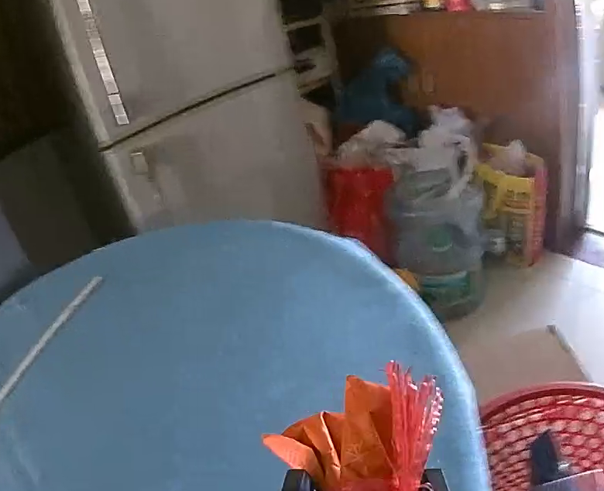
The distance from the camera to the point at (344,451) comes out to 0.3ft.
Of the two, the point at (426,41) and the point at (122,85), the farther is the point at (426,41).
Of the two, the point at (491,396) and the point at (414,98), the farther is the point at (414,98).
